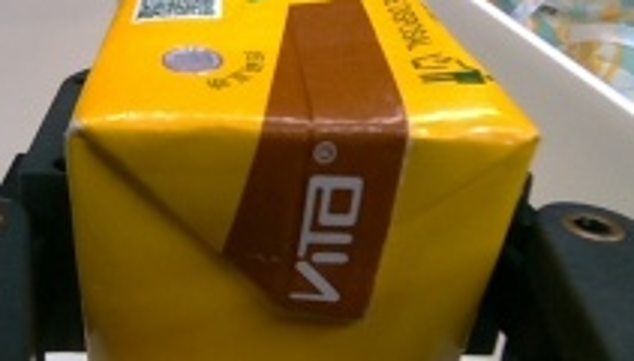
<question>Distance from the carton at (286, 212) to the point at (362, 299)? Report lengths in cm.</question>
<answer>1.5 centimetres</answer>
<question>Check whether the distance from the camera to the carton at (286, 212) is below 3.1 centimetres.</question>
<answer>no</answer>
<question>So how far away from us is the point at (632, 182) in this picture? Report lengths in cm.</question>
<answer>14.6 centimetres</answer>
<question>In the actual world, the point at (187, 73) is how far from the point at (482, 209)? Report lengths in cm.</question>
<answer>3.3 centimetres</answer>
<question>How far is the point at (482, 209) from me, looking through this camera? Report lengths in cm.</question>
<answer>7.1 centimetres</answer>
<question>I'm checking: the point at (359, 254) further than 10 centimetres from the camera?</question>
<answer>no</answer>
